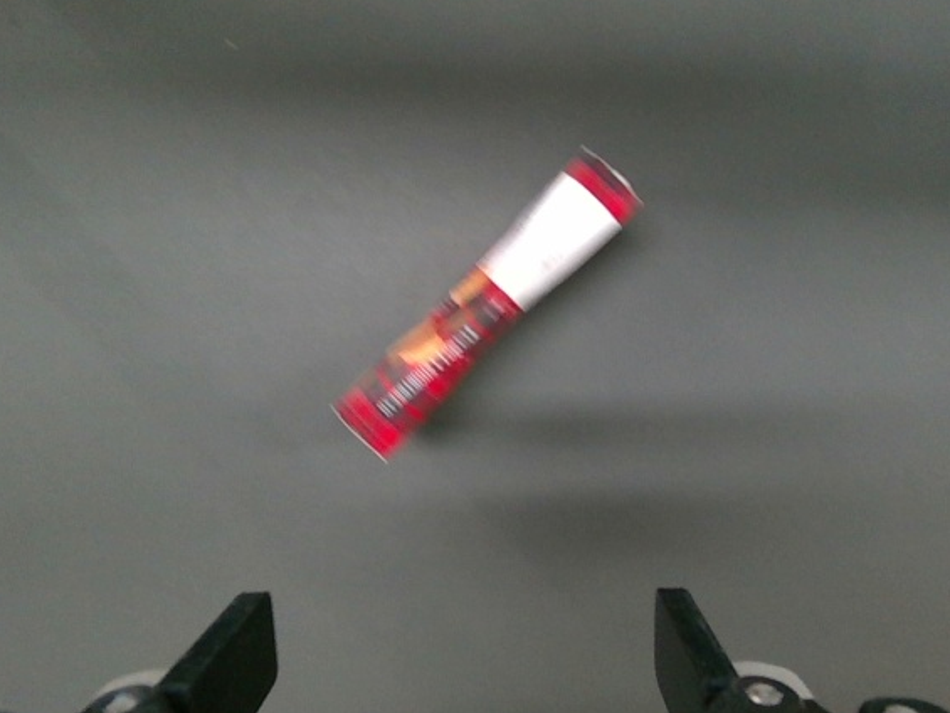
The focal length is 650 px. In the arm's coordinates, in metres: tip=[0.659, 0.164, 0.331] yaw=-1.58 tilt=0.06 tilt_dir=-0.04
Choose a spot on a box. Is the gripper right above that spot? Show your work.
Box: pixel (488, 300)
Spot straight below the gripper: (488, 412)
Error right in the image ≈ 0.003 m
Error up in the image ≈ 0.080 m
Image right, in the arm's axes = (cos(yaw), sin(yaw)) = (cos(-1.58), sin(-1.58)) = (-0.009, -1.000)
Image up, in the arm's axes = (-sin(yaw), cos(yaw)) = (1.000, -0.009)
Move = error right × image right + error up × image up = 0.003 × (-0.009, -1.000) + 0.080 × (1.000, -0.009) = (0.080, -0.004) m
Target = tip + move = (0.659, 0.164) + (0.080, -0.004) = (0.739, 0.160) m
Distance to move = √(0.080² + (-0.004)²) = 0.080 m
Lined up (within 0.02 m)? 0.080 ≥ 0.02, so no
